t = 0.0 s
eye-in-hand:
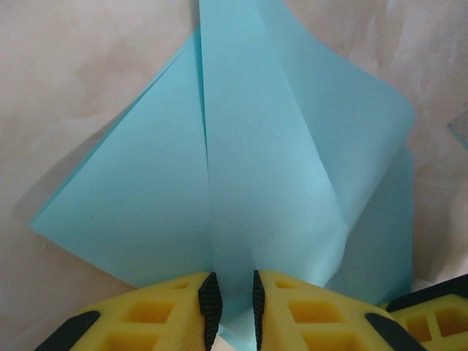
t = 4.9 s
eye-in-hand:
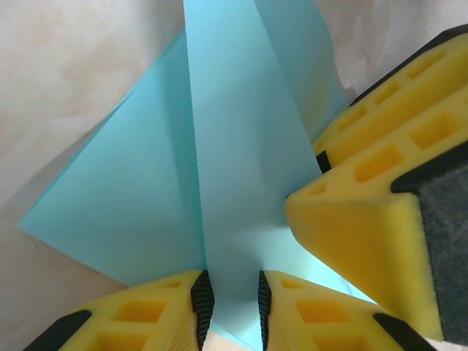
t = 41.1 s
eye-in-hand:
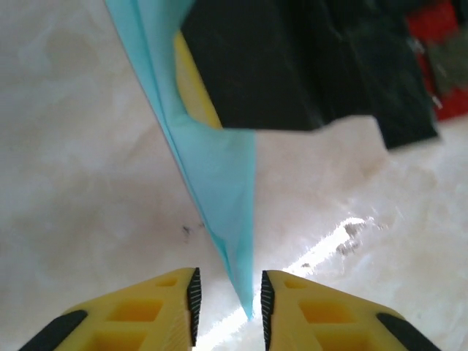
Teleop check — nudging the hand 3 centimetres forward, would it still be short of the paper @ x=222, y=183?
yes
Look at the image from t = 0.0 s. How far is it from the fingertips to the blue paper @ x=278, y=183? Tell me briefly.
Something like 3.6 centimetres.
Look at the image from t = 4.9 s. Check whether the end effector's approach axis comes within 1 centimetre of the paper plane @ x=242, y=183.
no
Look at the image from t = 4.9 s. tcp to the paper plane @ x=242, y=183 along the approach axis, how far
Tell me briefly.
Approx. 1.0 centimetres.
